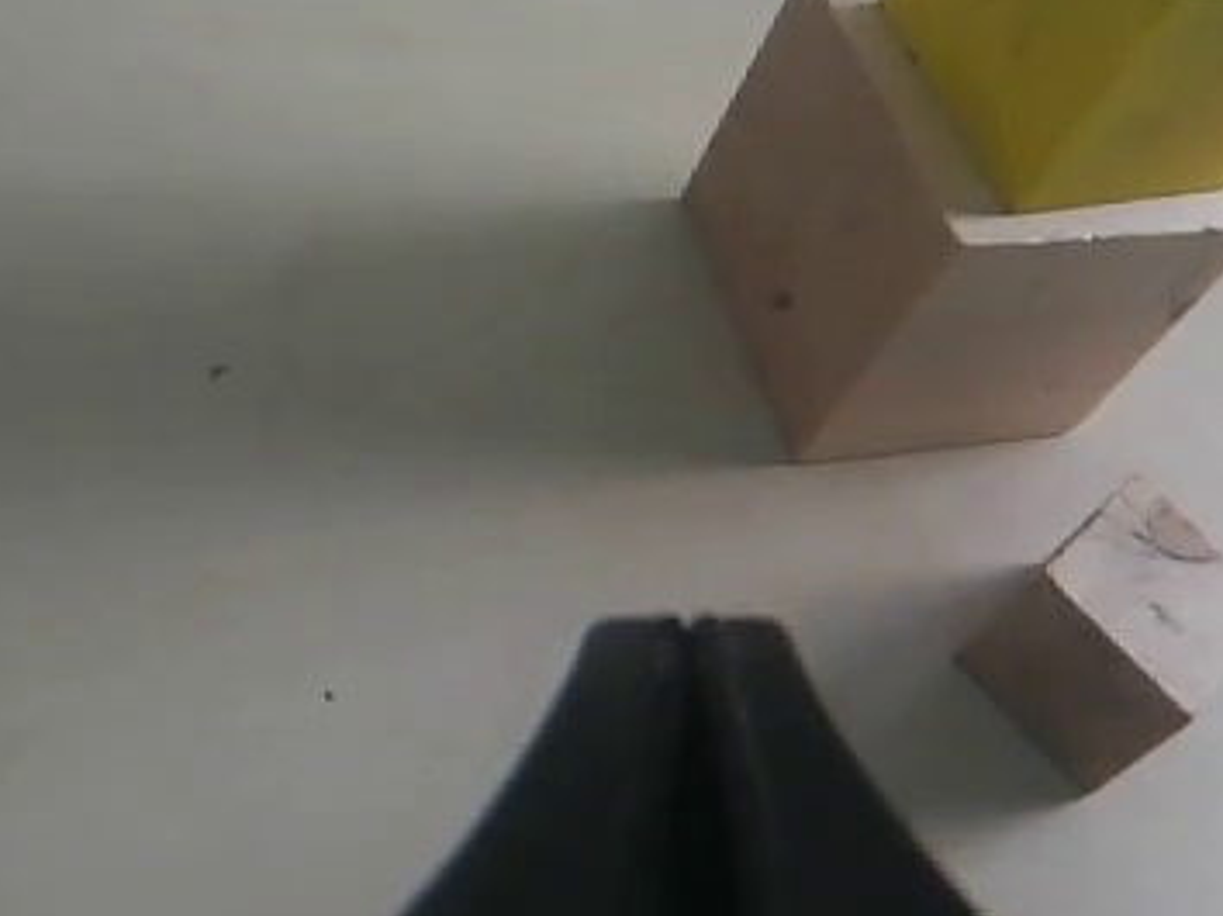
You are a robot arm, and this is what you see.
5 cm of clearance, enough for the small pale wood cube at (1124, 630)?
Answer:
yes
